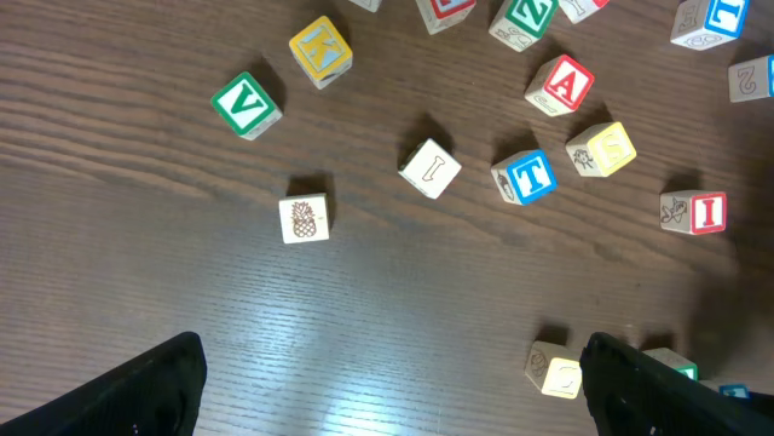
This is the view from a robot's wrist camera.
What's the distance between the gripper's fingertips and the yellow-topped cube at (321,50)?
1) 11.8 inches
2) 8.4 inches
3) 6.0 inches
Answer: 2
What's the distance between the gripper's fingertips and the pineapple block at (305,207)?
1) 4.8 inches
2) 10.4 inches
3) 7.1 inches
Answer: 3
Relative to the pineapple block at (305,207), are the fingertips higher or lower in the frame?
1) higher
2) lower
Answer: 2
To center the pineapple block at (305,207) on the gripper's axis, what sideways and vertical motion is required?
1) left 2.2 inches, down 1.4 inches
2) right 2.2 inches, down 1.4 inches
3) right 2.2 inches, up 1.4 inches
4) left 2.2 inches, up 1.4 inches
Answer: 1
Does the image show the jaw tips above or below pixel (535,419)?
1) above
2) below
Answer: 1
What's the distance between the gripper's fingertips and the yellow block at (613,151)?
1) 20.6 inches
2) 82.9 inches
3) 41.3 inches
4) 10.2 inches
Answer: 4
